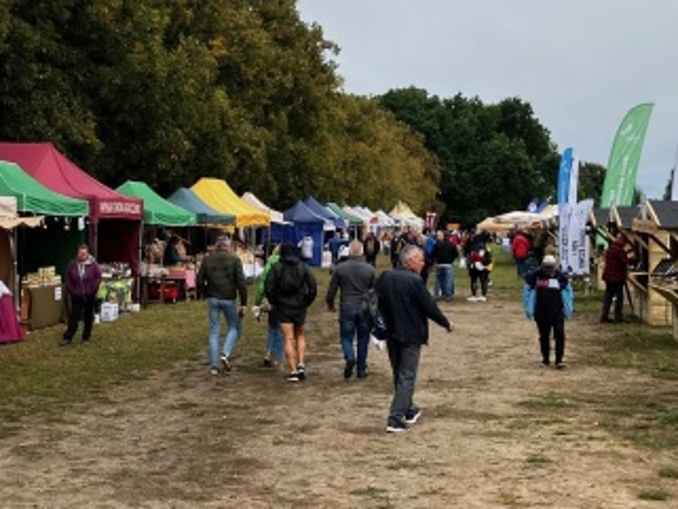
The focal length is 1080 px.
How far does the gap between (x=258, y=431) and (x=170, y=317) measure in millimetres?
12353

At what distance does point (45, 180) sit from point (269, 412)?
445 inches

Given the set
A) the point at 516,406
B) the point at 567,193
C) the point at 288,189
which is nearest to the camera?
the point at 516,406

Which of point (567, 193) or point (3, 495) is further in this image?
point (567, 193)

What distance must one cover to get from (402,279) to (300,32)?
39.6 m

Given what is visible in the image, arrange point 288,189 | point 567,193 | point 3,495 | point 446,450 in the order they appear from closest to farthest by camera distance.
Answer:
point 3,495 → point 446,450 → point 567,193 → point 288,189

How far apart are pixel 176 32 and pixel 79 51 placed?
319 inches

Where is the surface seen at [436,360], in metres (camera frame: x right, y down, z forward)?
(1.35, 1.48, 15.40)

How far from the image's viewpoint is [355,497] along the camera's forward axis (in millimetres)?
7393

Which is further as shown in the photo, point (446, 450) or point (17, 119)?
point (17, 119)

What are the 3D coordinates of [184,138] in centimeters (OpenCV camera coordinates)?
(-444, -335, 3068)

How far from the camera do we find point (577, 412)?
36.7 feet

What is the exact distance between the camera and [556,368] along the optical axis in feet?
48.3

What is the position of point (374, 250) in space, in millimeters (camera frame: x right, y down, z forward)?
(1256, -159, 38789)

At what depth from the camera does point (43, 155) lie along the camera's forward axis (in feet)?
68.9

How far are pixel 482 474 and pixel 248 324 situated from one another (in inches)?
492

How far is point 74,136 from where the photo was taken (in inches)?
1017

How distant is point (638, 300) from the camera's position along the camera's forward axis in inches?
908

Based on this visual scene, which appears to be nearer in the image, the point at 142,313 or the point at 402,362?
the point at 402,362

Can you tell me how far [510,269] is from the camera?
47.0 m

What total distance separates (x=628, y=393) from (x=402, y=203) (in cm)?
6605

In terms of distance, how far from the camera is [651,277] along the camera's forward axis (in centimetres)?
1914

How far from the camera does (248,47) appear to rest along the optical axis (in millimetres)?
39914
